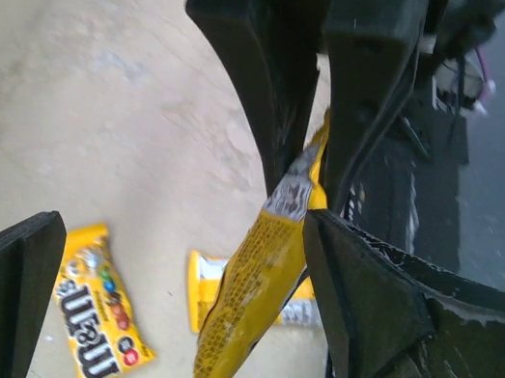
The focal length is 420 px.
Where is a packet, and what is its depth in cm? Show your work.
Position in the image: (110, 351)
Opposite edges: (64, 315), (124, 292)
Apparent size = √((124 - 64)² + (315 - 292)²) = 64 px
True size ≈ 5.0 cm
Depth = focal length · true size / apparent size = 420 · 5.0 / 64 = 32.8 cm
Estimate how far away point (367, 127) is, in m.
0.137
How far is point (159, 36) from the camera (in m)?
0.478
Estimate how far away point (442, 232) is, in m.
0.406
